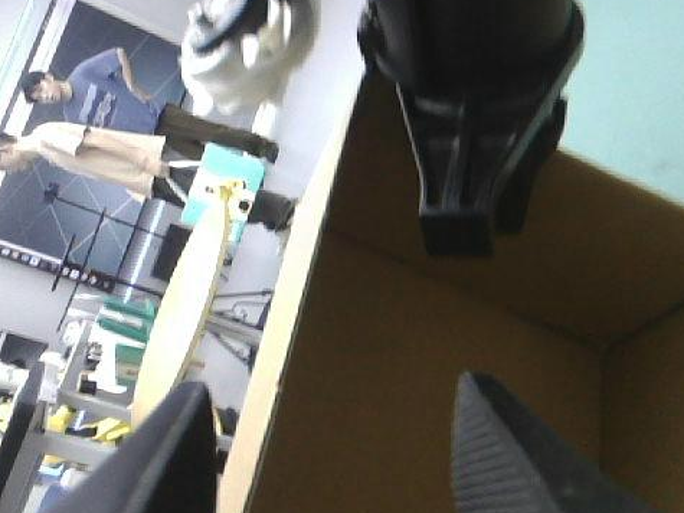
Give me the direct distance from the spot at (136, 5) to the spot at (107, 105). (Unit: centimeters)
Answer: approximately 90 centimetres
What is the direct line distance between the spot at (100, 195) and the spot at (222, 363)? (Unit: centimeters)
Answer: approximately 223 centimetres
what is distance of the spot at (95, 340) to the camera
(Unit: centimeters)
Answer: approximately 350 centimetres
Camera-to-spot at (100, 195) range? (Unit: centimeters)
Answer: approximately 596 centimetres
